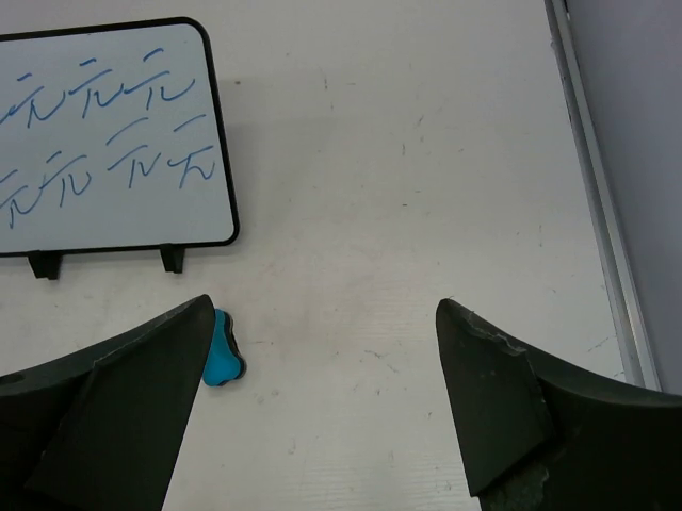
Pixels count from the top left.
The left/right gap between the gripper fingers and the board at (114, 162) measures 218 millimeters to the left.
Measured at the fingertips, my distance to the blue eraser is 282 millimeters.
Ignoring sideways offset, the board is ahead of the fingertips along the approach axis by 250 millimeters.
